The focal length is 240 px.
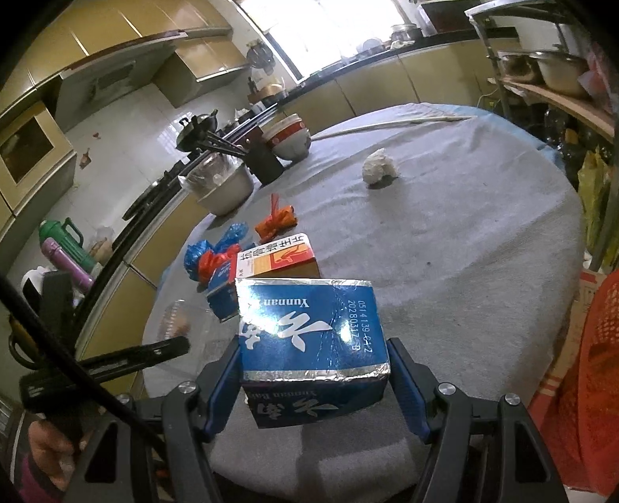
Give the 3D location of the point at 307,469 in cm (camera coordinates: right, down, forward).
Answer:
(-0.2, 15.3, 12.1)

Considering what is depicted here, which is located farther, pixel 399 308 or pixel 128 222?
pixel 128 222

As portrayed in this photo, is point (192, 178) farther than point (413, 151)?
Yes

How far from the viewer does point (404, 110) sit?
524 mm

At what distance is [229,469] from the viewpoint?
142 millimetres

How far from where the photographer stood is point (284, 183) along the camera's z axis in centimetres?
54.5

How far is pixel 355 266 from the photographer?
241 millimetres

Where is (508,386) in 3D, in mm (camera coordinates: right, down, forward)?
(121, 78, 92)

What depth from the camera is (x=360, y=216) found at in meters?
0.295

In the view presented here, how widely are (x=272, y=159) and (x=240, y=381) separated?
23.21 inches

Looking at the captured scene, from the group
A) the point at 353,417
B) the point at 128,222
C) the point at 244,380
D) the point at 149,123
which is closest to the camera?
the point at 244,380

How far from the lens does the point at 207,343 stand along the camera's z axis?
0.941 feet

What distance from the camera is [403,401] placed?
7.6 cm

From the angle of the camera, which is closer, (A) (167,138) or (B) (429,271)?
(B) (429,271)

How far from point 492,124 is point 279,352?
42.7cm

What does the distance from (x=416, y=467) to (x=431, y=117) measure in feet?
1.841

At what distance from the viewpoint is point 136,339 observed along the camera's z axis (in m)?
0.571

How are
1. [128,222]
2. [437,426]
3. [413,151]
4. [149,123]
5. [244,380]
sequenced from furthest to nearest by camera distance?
[149,123], [128,222], [413,151], [244,380], [437,426]

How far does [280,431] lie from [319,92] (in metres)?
1.683

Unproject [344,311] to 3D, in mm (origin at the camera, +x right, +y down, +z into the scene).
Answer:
(17, 29, 114)

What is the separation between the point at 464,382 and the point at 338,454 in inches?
3.79

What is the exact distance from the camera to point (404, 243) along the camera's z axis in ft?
0.739

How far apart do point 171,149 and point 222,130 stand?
37.6 cm
